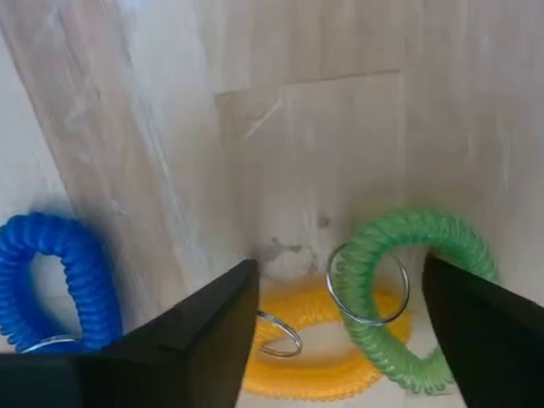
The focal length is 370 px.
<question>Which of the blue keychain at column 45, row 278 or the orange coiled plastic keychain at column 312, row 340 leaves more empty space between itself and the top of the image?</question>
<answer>The orange coiled plastic keychain.</answer>
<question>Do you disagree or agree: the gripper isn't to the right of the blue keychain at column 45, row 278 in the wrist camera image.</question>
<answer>Disagree.</answer>
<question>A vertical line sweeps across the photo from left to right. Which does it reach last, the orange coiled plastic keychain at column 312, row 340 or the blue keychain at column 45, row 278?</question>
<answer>The orange coiled plastic keychain.</answer>
